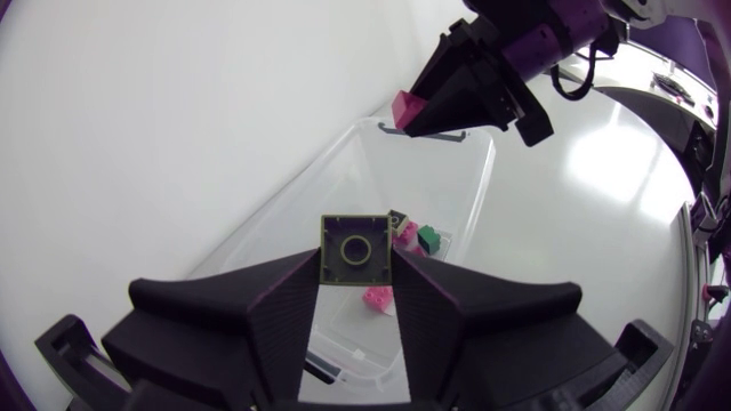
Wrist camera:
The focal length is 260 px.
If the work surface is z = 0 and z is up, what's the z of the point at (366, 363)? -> About 0.0 cm.
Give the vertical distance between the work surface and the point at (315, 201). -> About 14.0 cm.
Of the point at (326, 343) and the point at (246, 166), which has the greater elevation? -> The point at (246, 166).
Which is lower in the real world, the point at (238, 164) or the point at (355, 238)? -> The point at (238, 164).
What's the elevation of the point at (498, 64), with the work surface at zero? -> About 27.7 cm.
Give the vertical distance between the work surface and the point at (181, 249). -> About 3.8 cm.
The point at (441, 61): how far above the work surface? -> About 27.2 cm.
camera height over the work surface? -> About 34.3 cm.
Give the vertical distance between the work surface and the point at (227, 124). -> About 18.4 cm.
